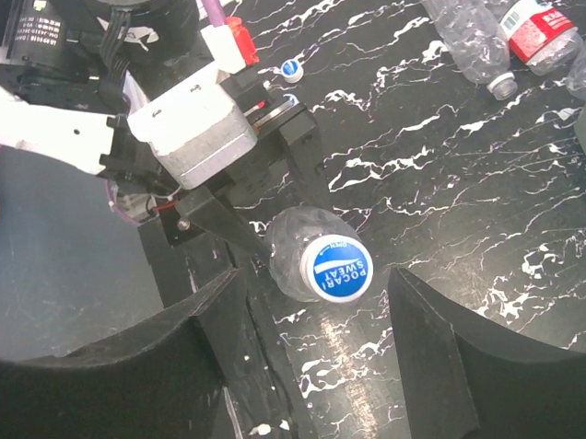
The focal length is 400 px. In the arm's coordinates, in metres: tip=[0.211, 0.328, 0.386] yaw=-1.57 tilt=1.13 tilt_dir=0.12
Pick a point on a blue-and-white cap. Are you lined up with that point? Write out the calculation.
Blue-and-white cap: pixel (336, 268)
Going straight down, the gripper lands at: (330, 279)
Error right in the picture ≈ 0.003 m
Error up in the picture ≈ 0.005 m
Picture right, in the arm's axes = (cos(yaw), sin(yaw)) = (cos(-1.57), sin(-1.57)) = (0.001, -1.000)
Picture up, in the arm's axes = (-sin(yaw), cos(yaw)) = (1.000, 0.001)
Move = error right × picture right + error up × picture up = 0.003 × (0.001, -1.000) + 0.005 × (1.000, 0.001) = (0.005, -0.003) m
Goal = tip + move = (0.211, 0.328) + (0.005, -0.003) = (0.216, 0.325) m
Distance to move = √(0.005² + (-0.003)²) = 0.006 m
Lined up (within 0.02 m)? 0.006 < 0.02, so yes
